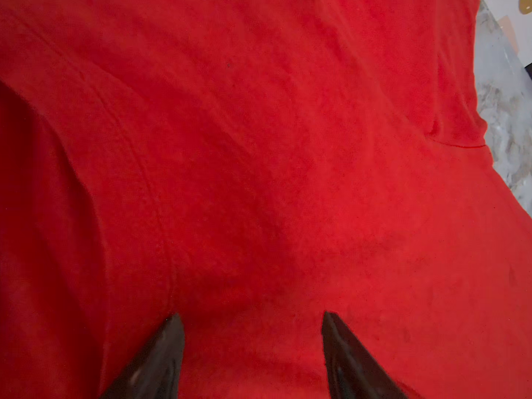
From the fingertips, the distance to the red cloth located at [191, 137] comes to 3.1 inches.
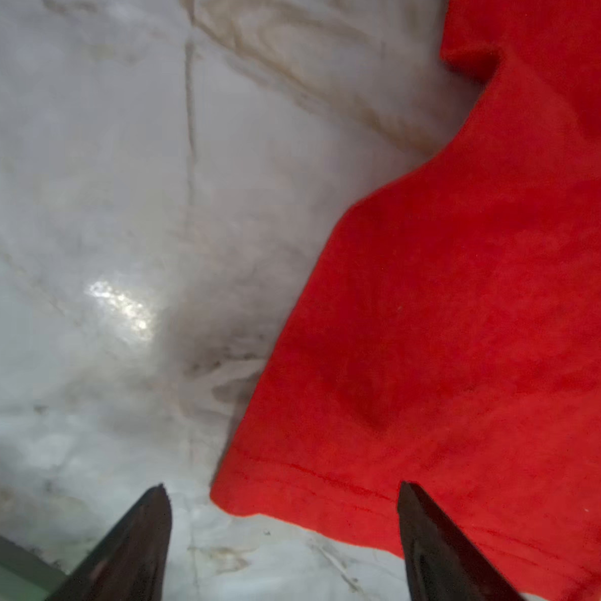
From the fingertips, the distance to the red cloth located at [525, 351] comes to 3.6 inches.
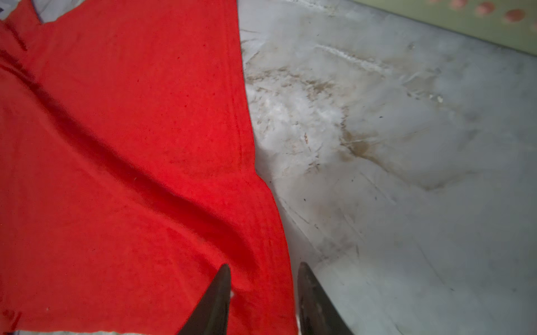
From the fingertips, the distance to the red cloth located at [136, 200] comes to 6.9 inches.
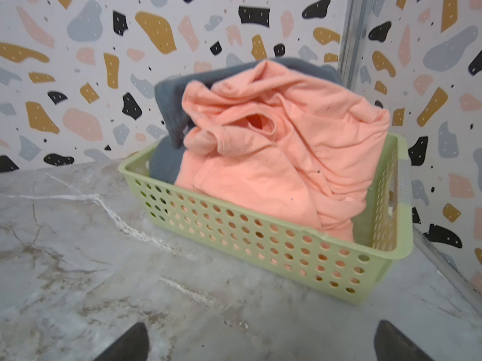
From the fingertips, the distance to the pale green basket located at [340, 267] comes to 4.5 inches.
